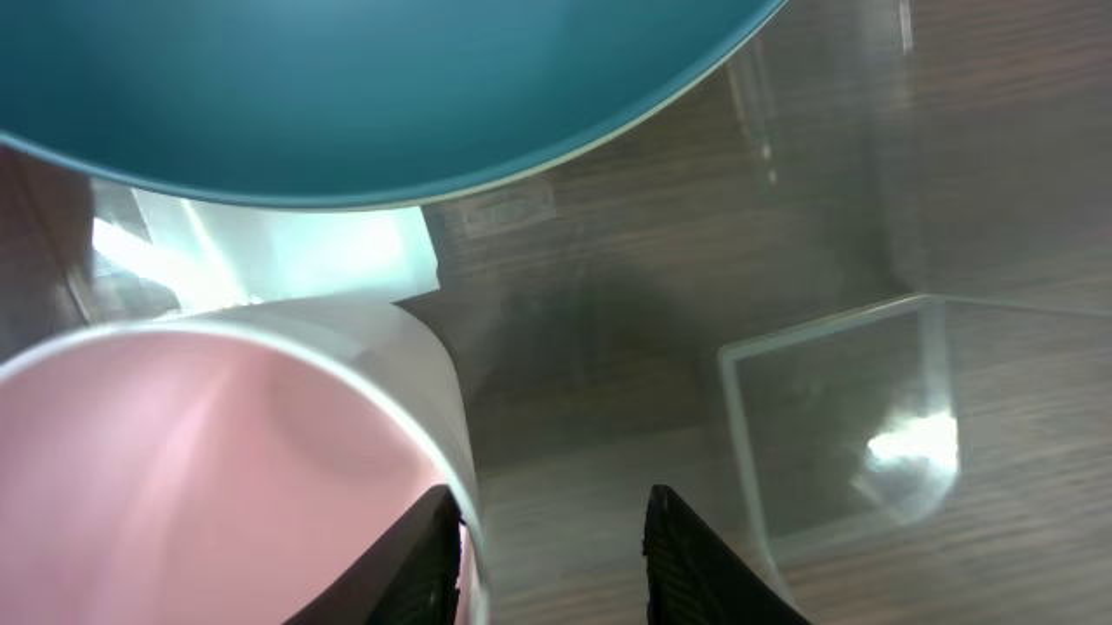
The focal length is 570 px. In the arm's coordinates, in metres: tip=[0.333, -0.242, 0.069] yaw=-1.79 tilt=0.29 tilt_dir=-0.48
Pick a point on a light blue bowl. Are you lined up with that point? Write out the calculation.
Light blue bowl: at (271, 103)
Going straight down, the gripper lands at: (534, 381)
Gap right in the image ≈ -0.057 m
Gap up in the image ≈ 0.072 m
Image right, in the arm's axes = (cos(yaw), sin(yaw)) = (cos(-1.79), sin(-1.79)) = (-0.217, -0.976)
Image up, in the arm's axes = (-sin(yaw), cos(yaw)) = (0.976, -0.217)
Move = gap right · image right + gap up · image up = -0.057 · (-0.217, -0.976) + 0.072 · (0.976, -0.217) = (0.083, 0.040) m
Goal = tip + move = (0.333, -0.242) + (0.083, 0.040) = (0.416, -0.202) m
Distance to move = √(0.083² + 0.040²) = 0.092 m
Lined up (within 0.02 m)? 0.092 ≥ 0.02, so no
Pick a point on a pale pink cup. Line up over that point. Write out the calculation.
Pale pink cup: at (287, 414)
Going straight down, the gripper lands at: (534, 381)
Gap right in the image ≈ -0.065 m
Gap up in the image ≈ -0.002 m
Image right, in the arm's axes = (cos(yaw), sin(yaw)) = (cos(-1.79), sin(-1.79)) = (-0.217, -0.976)
Image up, in the arm's axes = (-sin(yaw), cos(yaw)) = (0.976, -0.217)
Move = gap right · image right + gap up · image up = -0.065 · (-0.217, -0.976) + (-0.002) · (0.976, -0.217) = (0.012, 0.064) m
Goal = tip + move = (0.333, -0.242) + (0.012, 0.064) = (0.345, -0.178) m
Distance to move = √(0.012² + 0.064²) = 0.065 m
Lined up before moving (within 0.02 m)? 0.065 ≥ 0.02, so no
